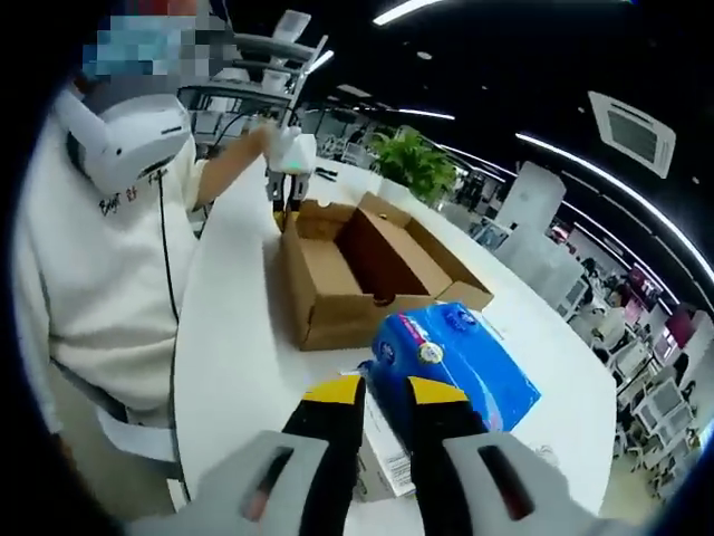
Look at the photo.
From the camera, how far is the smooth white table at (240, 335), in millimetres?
242 mm

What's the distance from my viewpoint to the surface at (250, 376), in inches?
8.1 in

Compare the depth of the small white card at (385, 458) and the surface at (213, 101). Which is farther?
the surface at (213, 101)

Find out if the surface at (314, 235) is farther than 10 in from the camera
yep

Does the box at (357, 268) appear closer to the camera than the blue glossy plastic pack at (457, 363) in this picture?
nope

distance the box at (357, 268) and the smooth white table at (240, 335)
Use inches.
10.4 in

